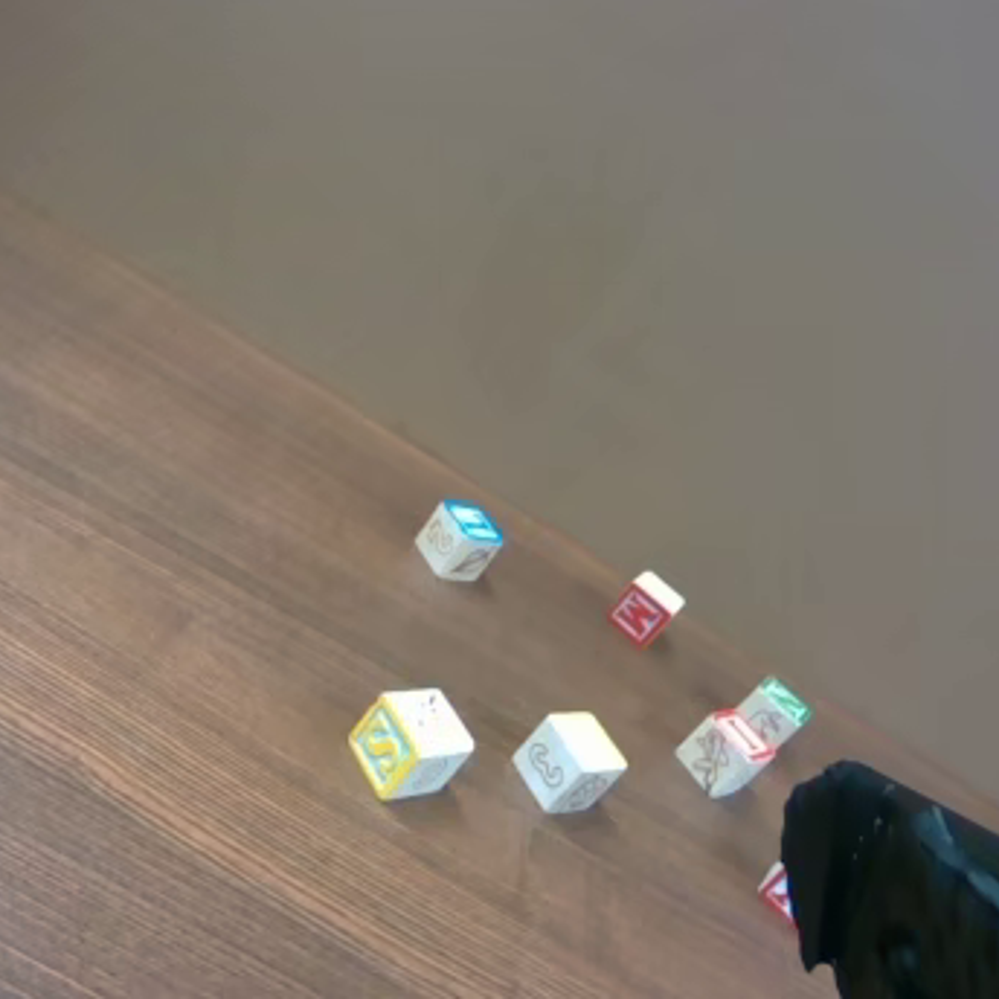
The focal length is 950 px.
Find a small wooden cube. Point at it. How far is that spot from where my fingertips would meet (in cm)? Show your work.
Where the fingertips would meet: pixel (358, 812), depth ~ 9.5 cm
Small wooden cube: pixel (567, 762), depth ~ 38.5 cm
Forward = object depth - fingertip depth = 38.5 - 9.5 = 29.0 cm
Right of the fingertips ~ 8.2 cm
Down from the fingertips ~ 8.2 cm
Straight-line distance = sqrt(forward**2 + right**2 + down**2) = sqrt(29.0**2 + 8.2**2 + 8.2**2) = 31.2 cm
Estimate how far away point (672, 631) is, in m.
0.60
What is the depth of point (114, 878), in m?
0.27
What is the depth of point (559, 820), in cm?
39.1
